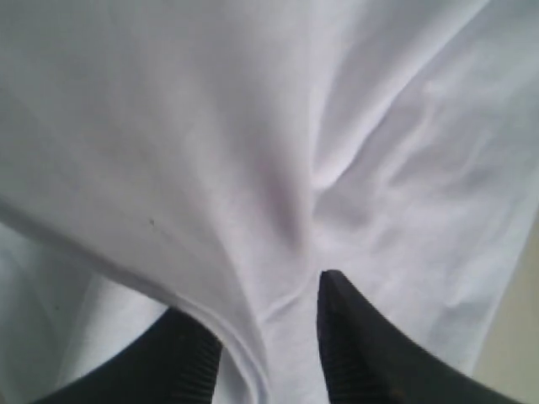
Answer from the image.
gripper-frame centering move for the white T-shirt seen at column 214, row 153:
2.0 cm left; 3.4 cm up
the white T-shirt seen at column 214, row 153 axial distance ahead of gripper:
3.8 cm
